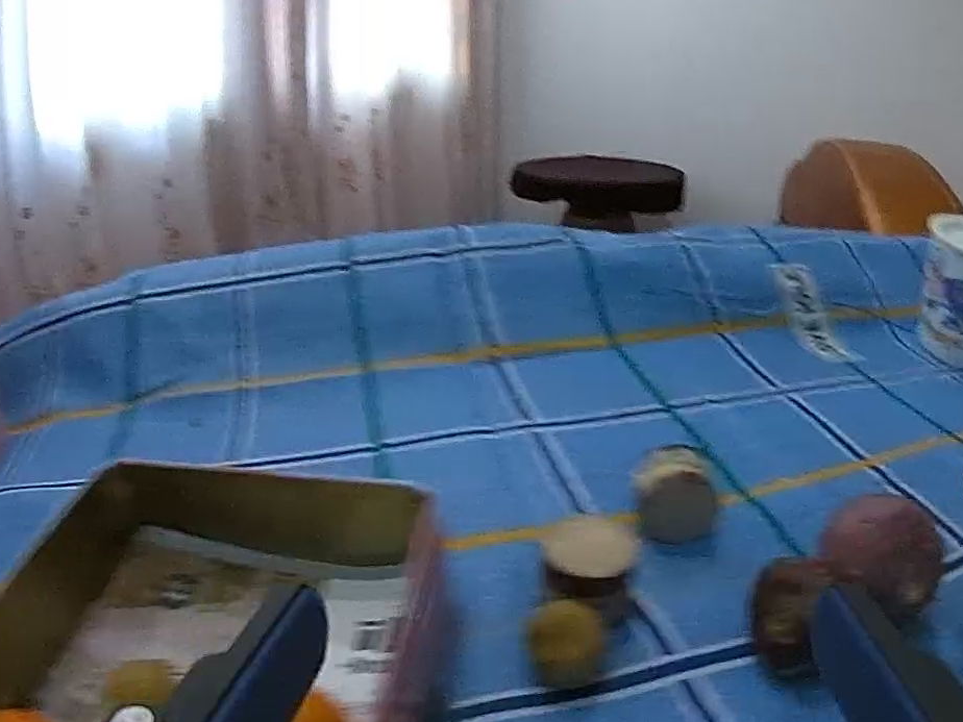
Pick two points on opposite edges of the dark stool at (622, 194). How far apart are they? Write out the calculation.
Physical size ≈ 58.6 cm
Edge pixels: (510, 182), (684, 202)
Apparent size = √((684 - 510)² + (202 - 182)²) = 175 px
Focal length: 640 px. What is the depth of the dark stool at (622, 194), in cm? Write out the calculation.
Depth = focal length · physical size / apparent size = 640 · 58.6 / 175 = 214.3 cm
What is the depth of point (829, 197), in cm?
146.8
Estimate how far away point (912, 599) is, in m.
0.187
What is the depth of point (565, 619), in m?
0.192
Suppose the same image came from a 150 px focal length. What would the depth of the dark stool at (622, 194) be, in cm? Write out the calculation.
Depth = focal length · physical size / apparent size = 150 · 58.6 / 175 = 50.2 cm
